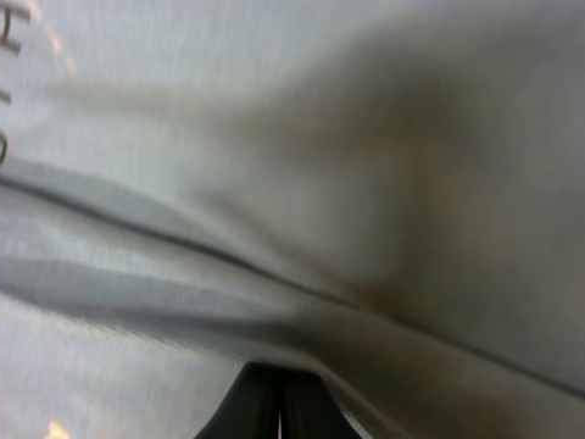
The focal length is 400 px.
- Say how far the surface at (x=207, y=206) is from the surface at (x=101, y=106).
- 1.5 in.
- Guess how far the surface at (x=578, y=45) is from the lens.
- 3.0 in.
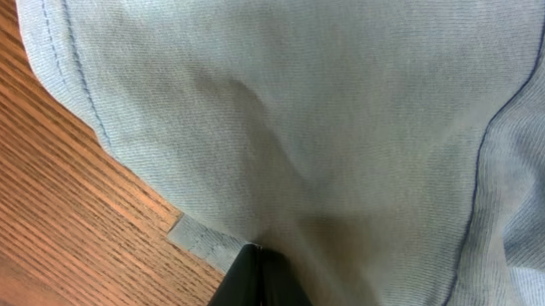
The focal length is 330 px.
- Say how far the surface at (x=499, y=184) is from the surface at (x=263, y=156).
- 2.7 in.
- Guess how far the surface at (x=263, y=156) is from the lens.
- 3.9 in.
